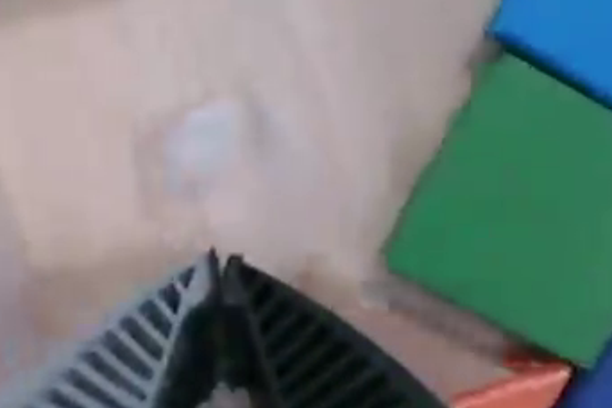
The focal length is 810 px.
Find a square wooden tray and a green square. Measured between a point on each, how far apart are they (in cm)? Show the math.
Square wooden tray: pixel (221, 52), depth ≈ 11.9 cm
Green square: pixel (546, 204), depth ≈ 11.7 cm
Gap across the image ≈ 5.2 cm
Depth gap = 11.9 - 11.7 = 0.2 cm
Distance = √(gap across the image² + depth gap²) = √(5.2² + 0.2²) = 5.2 cm
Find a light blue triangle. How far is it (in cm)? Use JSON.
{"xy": [586, 11], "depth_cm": 11.4}
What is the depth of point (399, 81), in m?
0.12
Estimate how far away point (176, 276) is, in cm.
11.1
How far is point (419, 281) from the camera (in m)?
0.12
